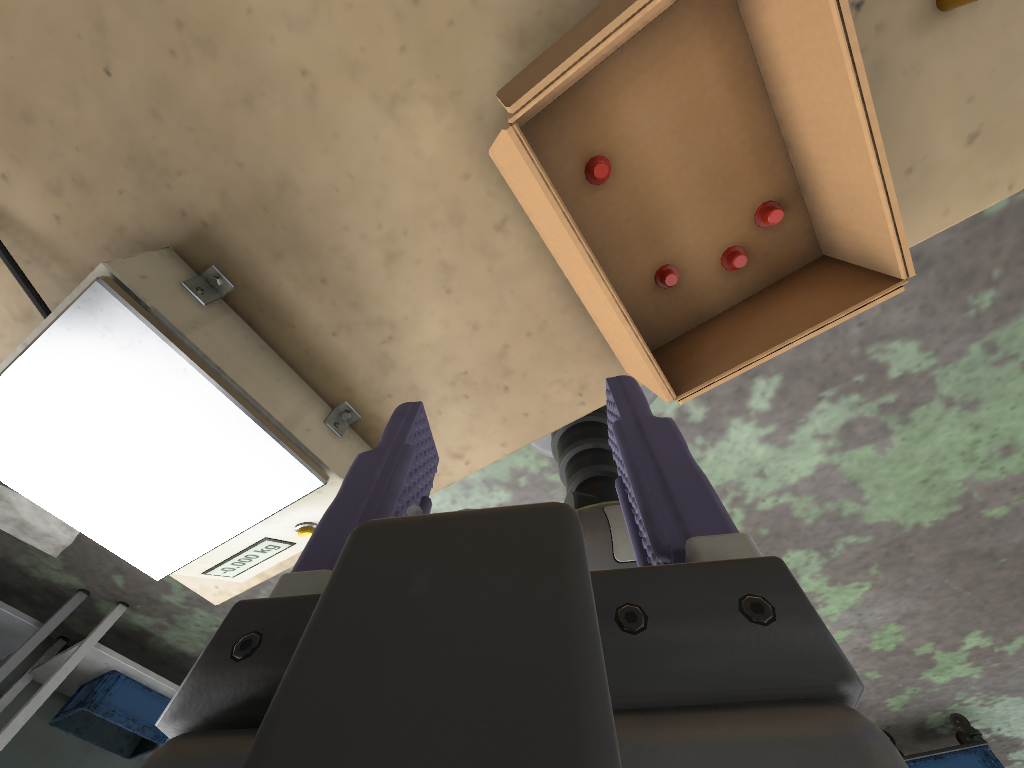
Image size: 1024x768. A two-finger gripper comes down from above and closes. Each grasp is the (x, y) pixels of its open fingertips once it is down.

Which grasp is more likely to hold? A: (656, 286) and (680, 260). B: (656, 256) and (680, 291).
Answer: B

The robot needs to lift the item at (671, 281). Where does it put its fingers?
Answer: [[652, 254], [679, 296]]

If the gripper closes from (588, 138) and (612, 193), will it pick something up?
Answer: Yes

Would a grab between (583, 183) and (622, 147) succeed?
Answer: No

